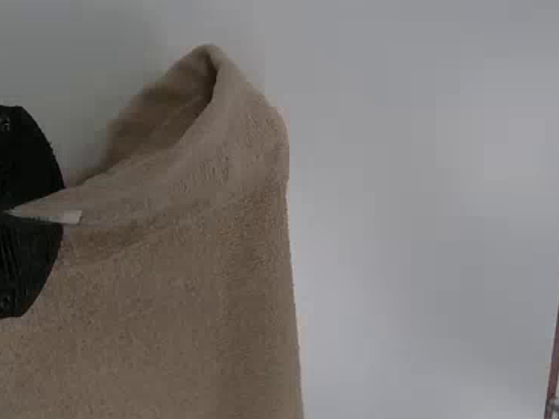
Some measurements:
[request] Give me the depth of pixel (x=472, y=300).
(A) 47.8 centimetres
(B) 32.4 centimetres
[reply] A
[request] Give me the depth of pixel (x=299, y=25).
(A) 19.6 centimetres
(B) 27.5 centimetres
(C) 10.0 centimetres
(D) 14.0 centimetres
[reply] B
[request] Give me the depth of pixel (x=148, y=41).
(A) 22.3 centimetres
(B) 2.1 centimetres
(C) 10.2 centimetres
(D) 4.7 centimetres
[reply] A
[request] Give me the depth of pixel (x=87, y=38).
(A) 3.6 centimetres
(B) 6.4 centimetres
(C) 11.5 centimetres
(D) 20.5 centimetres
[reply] D
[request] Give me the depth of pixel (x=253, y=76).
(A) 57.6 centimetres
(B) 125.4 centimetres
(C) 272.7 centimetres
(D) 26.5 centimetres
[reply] D
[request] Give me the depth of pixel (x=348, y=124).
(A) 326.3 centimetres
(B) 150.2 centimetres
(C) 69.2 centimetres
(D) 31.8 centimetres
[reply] D
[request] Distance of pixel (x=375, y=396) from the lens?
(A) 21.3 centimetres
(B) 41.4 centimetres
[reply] B
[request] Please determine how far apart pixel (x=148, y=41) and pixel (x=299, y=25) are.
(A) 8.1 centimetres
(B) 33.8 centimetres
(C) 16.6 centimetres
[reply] A
